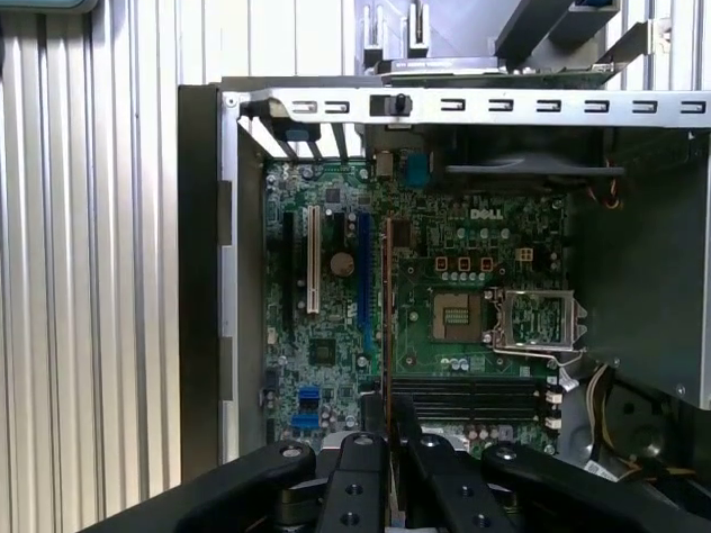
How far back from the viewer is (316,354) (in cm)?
36.8

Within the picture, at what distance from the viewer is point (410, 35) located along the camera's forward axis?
0.352 meters

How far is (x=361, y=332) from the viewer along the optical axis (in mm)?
367

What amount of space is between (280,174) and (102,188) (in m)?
0.159

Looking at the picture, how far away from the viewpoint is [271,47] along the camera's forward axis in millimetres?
373

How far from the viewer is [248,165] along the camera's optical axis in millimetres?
328

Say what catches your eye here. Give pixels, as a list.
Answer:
- ram [387, 323]

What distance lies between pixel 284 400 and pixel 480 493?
304 millimetres

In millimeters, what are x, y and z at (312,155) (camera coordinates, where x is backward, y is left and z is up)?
(-355, 35, 88)

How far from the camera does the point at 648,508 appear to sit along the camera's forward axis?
8.3 cm

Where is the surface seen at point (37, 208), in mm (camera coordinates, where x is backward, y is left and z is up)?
(-387, 280, 51)

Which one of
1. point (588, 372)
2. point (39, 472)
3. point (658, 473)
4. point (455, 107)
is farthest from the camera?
point (39, 472)

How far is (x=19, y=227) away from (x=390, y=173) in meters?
0.331

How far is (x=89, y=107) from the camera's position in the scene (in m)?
0.381

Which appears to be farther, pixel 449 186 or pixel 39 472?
pixel 39 472

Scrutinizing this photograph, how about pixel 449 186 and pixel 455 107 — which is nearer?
pixel 455 107

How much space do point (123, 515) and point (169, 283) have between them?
1.078ft

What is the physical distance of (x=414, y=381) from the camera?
362 millimetres
